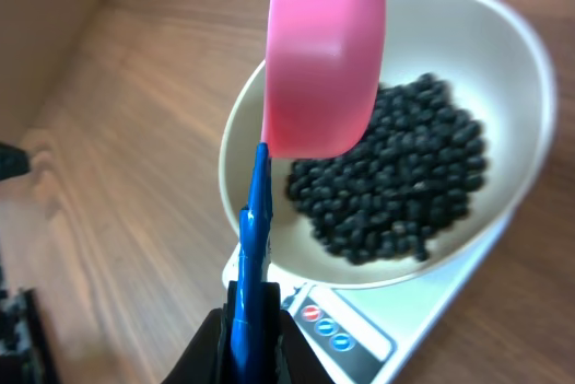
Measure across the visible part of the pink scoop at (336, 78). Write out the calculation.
Actual span ≈ 3.6 cm
Edges: (266, 75), (377, 81)
Span in pixels = √((377 - 266)² + (81 - 75)²) = 111 px
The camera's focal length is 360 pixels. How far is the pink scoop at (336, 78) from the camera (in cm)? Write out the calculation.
Distance = focal length × actual span / span in pixels = 360 × 3.6 / 111 = 11.7 cm
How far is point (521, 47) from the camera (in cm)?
14.8
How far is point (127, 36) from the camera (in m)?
0.621
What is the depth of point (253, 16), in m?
0.426
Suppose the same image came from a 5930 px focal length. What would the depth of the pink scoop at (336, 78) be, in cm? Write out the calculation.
Distance = focal length × actual span / span in pixels = 5930 × 3.6 / 111 = 192.3 cm
